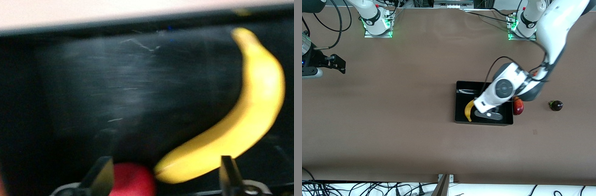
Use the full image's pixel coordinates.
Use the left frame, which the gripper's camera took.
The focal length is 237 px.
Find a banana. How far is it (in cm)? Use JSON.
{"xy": [241, 116], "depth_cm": 25.2}
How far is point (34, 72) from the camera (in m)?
0.246
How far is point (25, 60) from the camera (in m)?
0.235
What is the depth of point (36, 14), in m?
0.243
